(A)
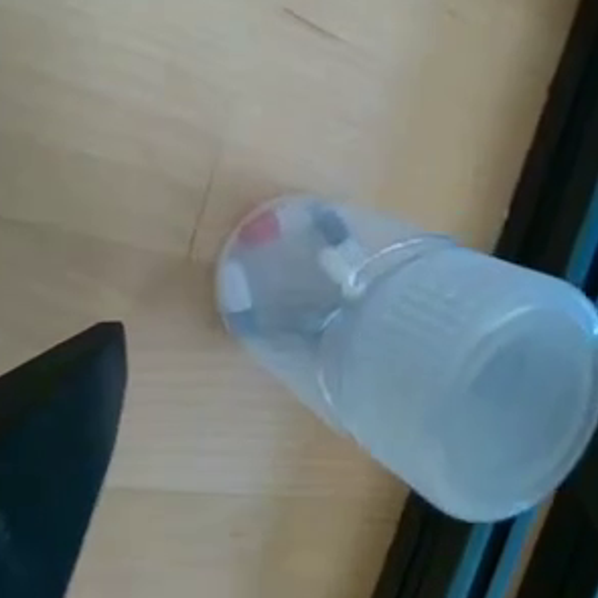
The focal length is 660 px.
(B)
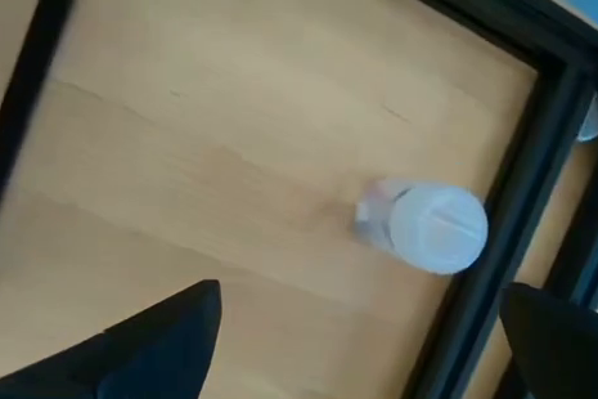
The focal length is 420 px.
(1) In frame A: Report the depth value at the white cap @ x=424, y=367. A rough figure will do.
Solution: Its depth is about 83 mm.
